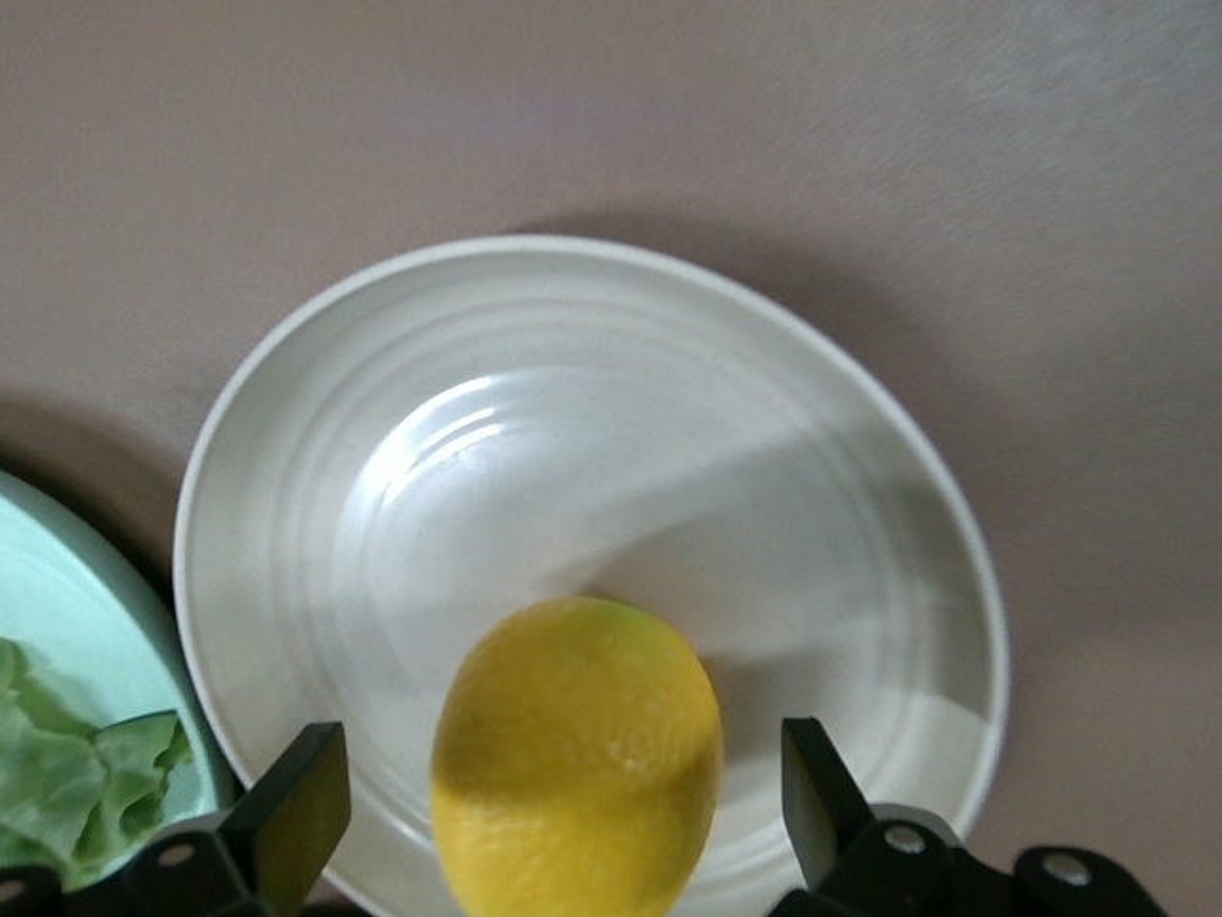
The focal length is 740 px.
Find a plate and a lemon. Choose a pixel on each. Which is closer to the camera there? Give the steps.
Plate: pixel (571, 430), depth: about 16.3 cm
Lemon: pixel (575, 755), depth: about 13.8 cm
Comparison: 13.8 < 16.3
Answer: lemon
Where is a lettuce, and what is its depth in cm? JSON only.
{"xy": [67, 784], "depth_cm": 23.0}
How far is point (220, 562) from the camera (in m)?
0.19
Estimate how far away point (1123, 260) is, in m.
0.14
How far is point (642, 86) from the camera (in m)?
0.15
